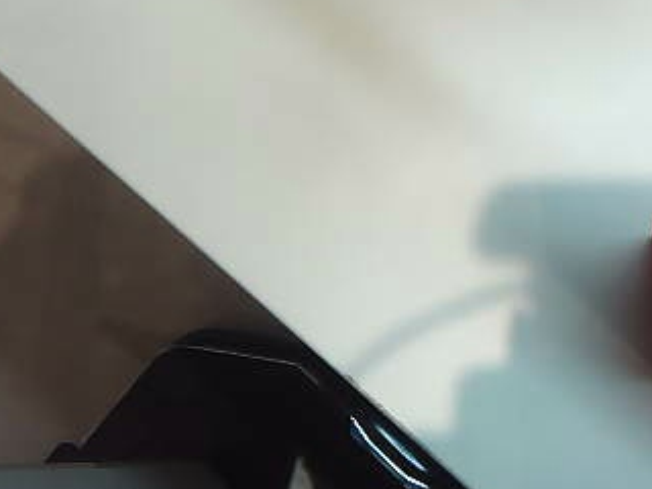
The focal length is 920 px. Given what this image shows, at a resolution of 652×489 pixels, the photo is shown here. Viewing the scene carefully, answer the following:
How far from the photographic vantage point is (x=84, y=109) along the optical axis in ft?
1.258

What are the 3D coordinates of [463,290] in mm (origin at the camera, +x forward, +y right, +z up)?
(328, 49, -16)

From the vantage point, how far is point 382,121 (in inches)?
13.58

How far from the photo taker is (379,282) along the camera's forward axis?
0.338m

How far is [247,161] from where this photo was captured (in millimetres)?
360

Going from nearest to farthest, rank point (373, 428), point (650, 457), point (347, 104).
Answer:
point (650, 457) < point (347, 104) < point (373, 428)

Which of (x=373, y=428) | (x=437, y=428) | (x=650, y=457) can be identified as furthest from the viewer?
(x=373, y=428)

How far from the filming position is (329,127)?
0.351m

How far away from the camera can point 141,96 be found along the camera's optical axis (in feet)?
1.235

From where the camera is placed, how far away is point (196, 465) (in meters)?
0.985

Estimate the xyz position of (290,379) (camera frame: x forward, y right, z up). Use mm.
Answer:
(1007, -37, -143)

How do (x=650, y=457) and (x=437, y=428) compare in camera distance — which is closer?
(x=650, y=457)

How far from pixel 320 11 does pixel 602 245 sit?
0.461 ft

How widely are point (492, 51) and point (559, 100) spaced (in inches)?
1.24

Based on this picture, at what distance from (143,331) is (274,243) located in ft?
2.839

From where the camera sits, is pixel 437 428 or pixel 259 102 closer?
pixel 437 428

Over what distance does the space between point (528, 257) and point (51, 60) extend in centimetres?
21.3

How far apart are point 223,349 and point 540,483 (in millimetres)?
749

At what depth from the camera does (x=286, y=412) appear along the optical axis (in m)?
1.000

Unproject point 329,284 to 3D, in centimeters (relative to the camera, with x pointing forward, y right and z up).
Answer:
(34.4, 0.1, -1.5)

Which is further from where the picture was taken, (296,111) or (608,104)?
(296,111)

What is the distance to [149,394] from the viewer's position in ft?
3.409

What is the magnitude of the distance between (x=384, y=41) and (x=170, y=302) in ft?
2.852
